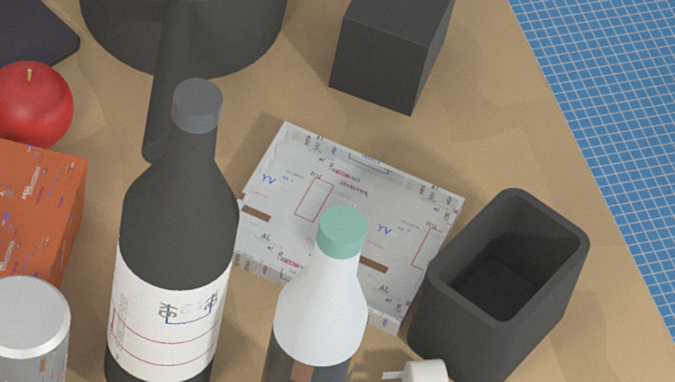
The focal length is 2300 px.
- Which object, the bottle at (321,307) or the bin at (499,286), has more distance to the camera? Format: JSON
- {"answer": "bin"}
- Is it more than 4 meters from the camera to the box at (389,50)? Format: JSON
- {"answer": false}
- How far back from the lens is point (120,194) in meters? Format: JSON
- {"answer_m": 1.72}
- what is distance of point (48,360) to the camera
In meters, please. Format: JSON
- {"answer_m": 1.49}
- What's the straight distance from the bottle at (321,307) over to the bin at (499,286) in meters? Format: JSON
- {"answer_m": 0.27}
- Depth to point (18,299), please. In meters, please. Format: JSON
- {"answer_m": 1.50}
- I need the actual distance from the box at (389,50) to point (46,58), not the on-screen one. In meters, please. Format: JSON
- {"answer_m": 0.27}
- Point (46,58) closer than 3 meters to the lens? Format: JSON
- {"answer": true}
